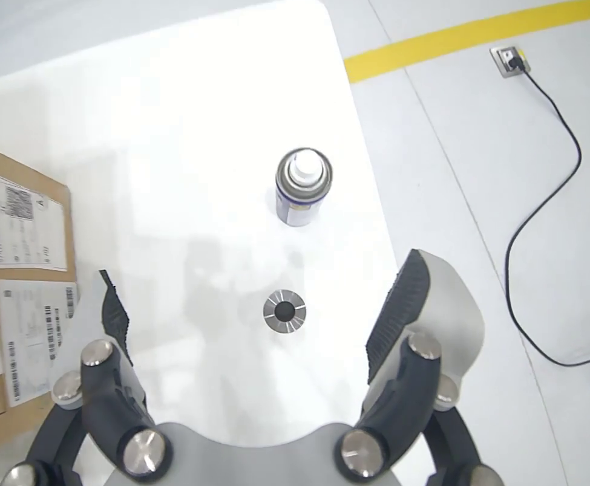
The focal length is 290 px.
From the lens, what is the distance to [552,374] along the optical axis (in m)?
0.838

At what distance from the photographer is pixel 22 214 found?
227 mm

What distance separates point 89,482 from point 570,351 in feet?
3.789

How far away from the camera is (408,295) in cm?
9.3

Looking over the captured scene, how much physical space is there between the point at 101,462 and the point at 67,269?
20.2 centimetres

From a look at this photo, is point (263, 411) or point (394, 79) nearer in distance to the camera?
point (263, 411)

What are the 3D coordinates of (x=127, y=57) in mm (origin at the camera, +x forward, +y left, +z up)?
(324, 202, 223)

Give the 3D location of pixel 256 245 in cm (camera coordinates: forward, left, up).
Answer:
(30.7, 4.4, -0.8)

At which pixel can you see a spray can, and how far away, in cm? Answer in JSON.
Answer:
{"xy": [304, 188], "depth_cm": 22.1}

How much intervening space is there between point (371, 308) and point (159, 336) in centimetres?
22.2

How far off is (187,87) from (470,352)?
1.189ft

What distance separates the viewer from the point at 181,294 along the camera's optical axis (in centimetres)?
29.7

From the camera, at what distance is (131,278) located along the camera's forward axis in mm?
296

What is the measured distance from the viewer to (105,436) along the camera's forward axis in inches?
2.35

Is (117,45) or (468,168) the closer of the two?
(117,45)

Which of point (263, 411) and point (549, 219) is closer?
point (263, 411)

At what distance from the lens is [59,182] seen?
0.282 m

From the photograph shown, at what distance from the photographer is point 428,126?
37.69 inches
